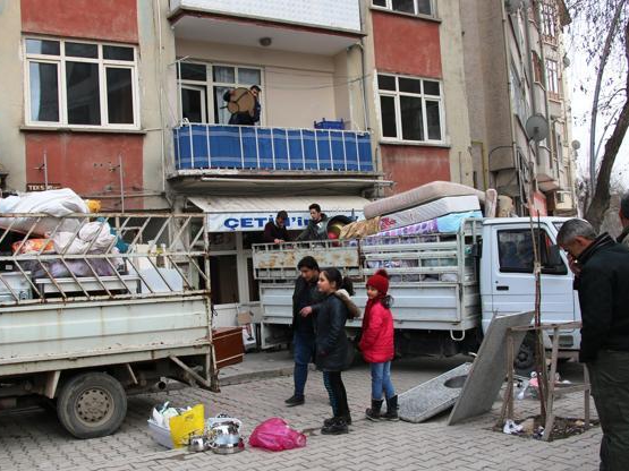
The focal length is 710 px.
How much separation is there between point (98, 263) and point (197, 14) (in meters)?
7.96

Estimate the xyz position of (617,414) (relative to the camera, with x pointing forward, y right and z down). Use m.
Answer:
(4.31, 1.84, 1.09)

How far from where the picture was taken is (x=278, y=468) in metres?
5.86

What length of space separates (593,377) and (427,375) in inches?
243

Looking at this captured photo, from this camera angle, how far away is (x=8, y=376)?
6.63 metres

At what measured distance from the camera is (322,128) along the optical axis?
1588 cm

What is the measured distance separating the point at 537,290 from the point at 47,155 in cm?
939

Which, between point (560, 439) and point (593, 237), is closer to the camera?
point (593, 237)

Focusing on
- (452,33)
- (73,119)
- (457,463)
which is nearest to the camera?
(457,463)

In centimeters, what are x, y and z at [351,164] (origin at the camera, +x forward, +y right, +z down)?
(1571, 83, -157)

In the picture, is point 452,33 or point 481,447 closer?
point 481,447

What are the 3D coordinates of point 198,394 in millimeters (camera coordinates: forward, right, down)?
(9426, -1541, 2123)

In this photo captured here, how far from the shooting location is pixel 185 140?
13.6 metres

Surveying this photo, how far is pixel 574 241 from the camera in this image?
4606 millimetres

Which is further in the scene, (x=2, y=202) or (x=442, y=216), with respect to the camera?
(x=442, y=216)

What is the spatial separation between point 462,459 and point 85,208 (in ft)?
15.9

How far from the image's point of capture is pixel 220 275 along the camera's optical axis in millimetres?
14831

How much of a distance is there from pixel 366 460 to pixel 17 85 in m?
9.87

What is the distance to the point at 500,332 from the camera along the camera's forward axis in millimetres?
6821

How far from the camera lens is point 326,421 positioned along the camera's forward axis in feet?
22.9

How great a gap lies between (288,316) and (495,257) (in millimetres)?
3620

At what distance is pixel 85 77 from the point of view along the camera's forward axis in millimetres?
13349

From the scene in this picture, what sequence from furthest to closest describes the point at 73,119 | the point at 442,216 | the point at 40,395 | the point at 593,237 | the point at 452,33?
the point at 452,33
the point at 73,119
the point at 442,216
the point at 40,395
the point at 593,237
